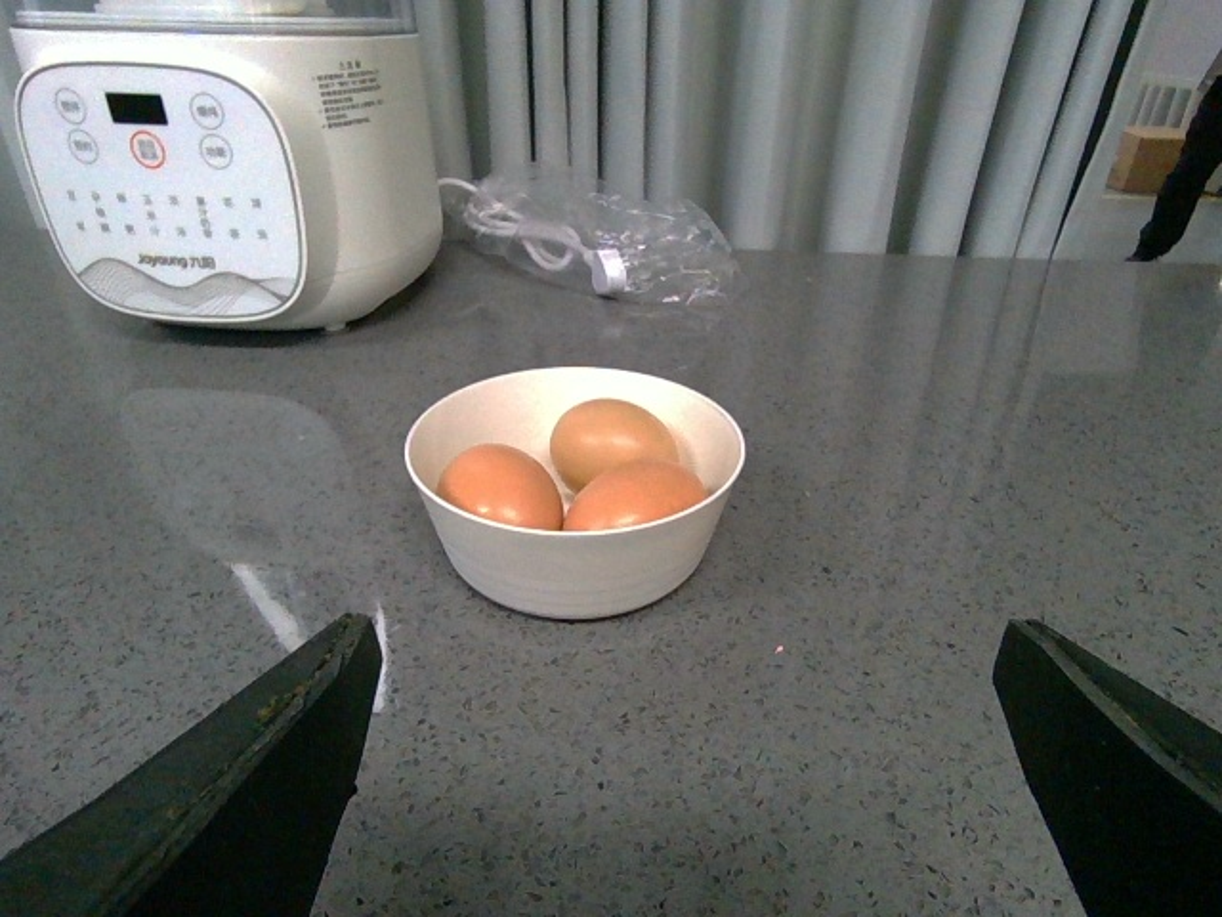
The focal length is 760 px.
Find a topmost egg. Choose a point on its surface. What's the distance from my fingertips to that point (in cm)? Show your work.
Where the fingertips would meet: at (672, 638), depth ≈ 10.0 cm
Topmost egg: at (600, 434), depth ≈ 28.8 cm
Ahead = object depth - fingertip depth = 28.8 - 10.0 = 18.8 cm
Right of the fingertips ≈ -1.2 cm
Down from the fingertips ≈ -3.5 cm
Distance = √(ahead² + right² + down²) = √(18.8² + (-1.2)² + (-3.5)²) = 19.2 cm
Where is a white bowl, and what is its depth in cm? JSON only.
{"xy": [548, 574], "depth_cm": 23.3}
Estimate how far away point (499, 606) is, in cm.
26.2
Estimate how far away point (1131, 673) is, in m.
0.238
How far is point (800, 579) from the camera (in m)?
0.277
